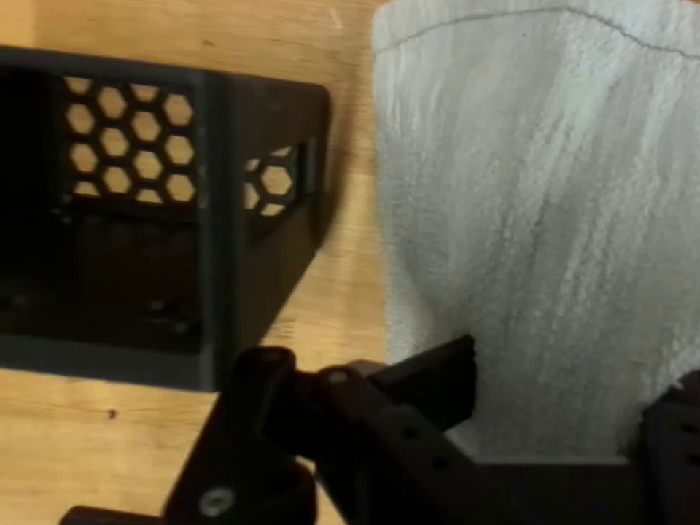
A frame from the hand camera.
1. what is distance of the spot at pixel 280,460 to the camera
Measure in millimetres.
93 millimetres from the camera.
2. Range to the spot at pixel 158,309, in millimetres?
About 162 millimetres from the camera.
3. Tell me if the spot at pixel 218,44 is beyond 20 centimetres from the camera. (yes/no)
yes
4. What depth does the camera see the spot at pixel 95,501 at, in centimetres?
I'd say 33.4 centimetres.
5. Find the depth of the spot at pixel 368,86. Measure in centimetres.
Roughly 23.9 centimetres.
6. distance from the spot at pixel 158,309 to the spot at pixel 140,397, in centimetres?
I'd say 16.8 centimetres.
